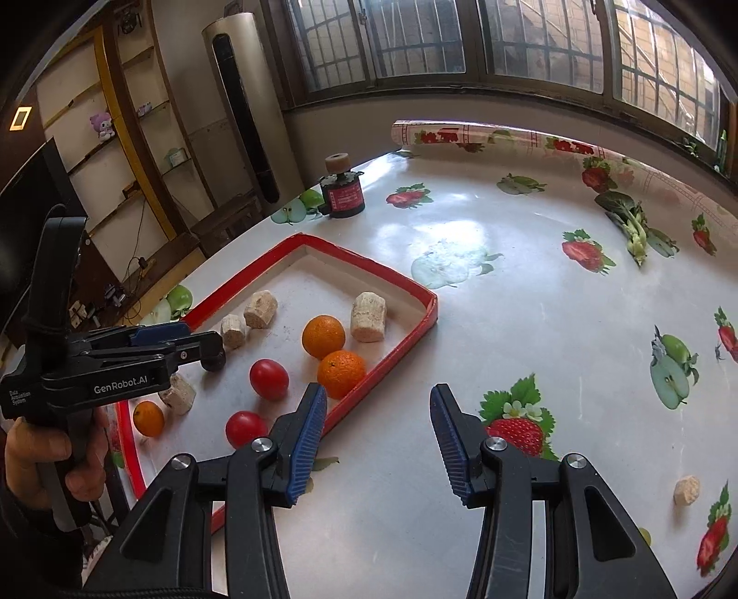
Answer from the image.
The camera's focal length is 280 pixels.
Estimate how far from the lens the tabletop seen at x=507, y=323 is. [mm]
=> 225
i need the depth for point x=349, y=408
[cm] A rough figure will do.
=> 19
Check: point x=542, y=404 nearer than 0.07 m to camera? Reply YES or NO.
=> NO
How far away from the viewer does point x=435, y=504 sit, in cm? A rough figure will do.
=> 15
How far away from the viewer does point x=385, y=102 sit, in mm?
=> 1213
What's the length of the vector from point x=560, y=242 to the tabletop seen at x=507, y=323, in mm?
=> 160
